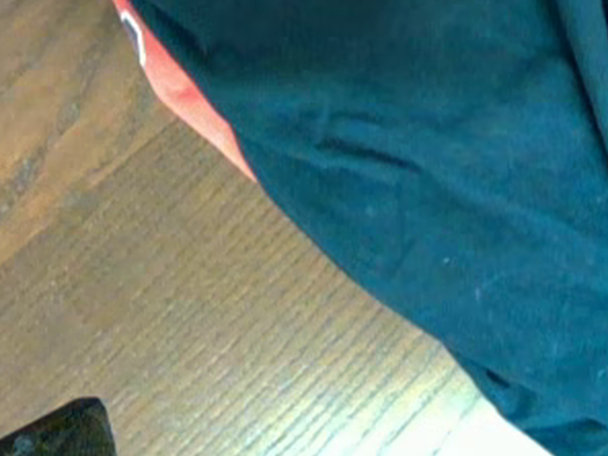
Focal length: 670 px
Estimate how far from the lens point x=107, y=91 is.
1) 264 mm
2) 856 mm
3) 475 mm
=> 1
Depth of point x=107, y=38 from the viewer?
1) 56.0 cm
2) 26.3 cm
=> 2
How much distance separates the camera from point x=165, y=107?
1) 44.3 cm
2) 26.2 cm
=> 2
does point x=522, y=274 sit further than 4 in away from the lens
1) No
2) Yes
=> 2
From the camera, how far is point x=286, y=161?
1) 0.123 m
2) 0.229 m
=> 2
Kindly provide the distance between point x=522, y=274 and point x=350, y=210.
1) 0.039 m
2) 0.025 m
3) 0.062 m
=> 3
